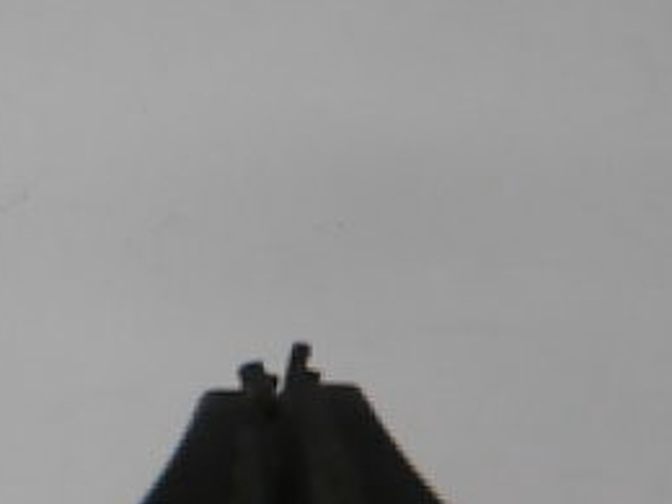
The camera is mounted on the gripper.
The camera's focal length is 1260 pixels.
(1) Find the depth of the point at [432, 60]. (in centimeters) Answer in a sentence.
Solution: Its depth is about 41.8 cm.
(2) checking depth order, the point at [60, 68] or the point at [326, 461] nearer the camera? Answer in a sentence.
Solution: The point at [326, 461] is closest.
(3) Are the camera and the point at [368, 192] more than 21 cm apart? Answer yes or no.
Solution: yes
(4) distance from camera to the point at [360, 200] (centimeters)? Tell me briefly.
Solution: 38.4 cm, roughly.
